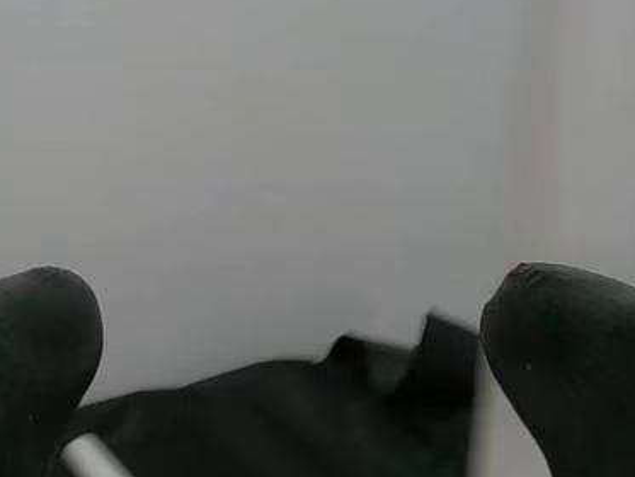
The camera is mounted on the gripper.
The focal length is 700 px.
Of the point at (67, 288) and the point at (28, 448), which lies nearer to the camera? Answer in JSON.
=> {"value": "point at (28, 448)"}
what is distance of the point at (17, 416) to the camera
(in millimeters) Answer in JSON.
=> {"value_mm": 66}
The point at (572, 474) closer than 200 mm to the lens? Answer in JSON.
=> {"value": true}
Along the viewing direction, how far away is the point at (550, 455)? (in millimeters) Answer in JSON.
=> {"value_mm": 90}
